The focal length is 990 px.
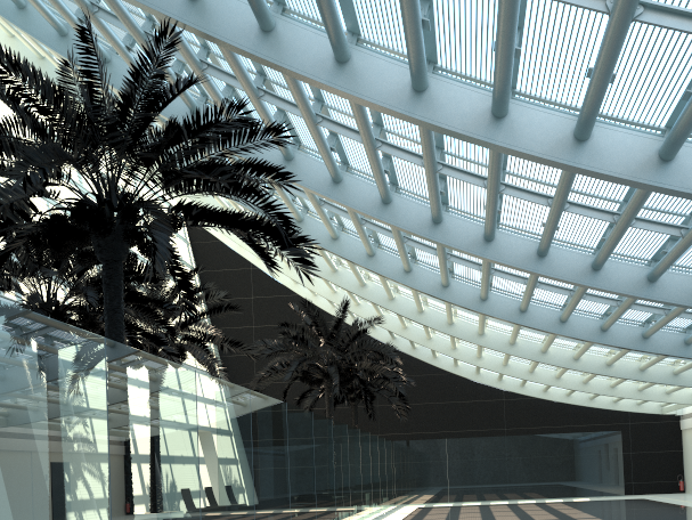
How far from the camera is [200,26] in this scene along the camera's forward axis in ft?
40.2

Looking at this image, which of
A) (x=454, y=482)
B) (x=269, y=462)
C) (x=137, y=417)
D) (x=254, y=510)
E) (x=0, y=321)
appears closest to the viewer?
(x=0, y=321)

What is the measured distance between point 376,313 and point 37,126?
25.4m

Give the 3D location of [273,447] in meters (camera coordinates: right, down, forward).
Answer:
(-1.16, 2.94, 15.49)

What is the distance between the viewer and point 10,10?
19445 mm

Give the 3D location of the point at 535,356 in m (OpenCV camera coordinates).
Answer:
(5.55, 2.80, 28.95)

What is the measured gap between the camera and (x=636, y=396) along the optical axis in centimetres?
3421

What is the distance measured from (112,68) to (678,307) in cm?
1136

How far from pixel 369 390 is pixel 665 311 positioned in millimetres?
19819

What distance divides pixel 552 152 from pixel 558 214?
327 centimetres

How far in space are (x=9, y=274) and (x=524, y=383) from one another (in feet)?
86.2

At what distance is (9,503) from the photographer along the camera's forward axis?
21.5 ft

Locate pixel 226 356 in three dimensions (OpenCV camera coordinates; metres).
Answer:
(-5.18, 4.17, 43.12)

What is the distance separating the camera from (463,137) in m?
11.7

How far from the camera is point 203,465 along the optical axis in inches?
448

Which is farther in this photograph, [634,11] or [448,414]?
[448,414]

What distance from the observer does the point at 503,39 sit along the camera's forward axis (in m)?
9.59

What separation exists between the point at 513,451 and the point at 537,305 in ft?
58.2

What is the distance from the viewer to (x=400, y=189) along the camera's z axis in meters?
18.0

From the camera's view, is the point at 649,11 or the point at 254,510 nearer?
the point at 649,11

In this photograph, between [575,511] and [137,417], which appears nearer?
[137,417]

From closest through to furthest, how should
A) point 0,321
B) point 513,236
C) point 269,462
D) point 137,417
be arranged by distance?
1. point 0,321
2. point 137,417
3. point 269,462
4. point 513,236

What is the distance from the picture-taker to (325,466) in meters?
20.9
